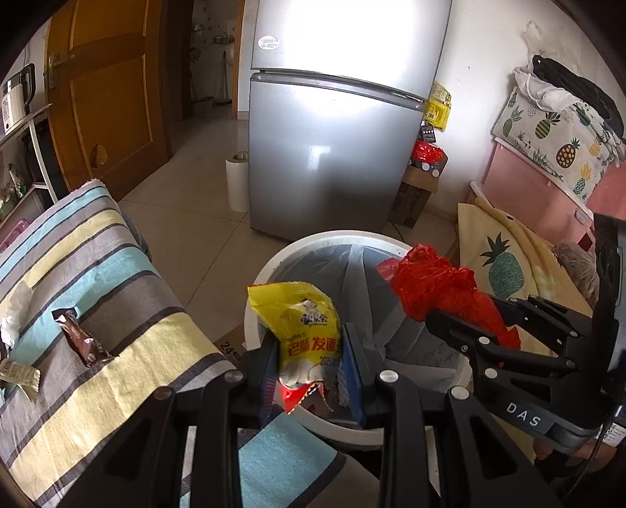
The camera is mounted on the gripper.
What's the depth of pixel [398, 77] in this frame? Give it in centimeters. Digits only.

42

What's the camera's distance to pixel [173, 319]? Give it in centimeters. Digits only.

15

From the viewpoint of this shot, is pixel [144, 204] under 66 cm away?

no

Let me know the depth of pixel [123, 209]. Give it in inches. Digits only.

39

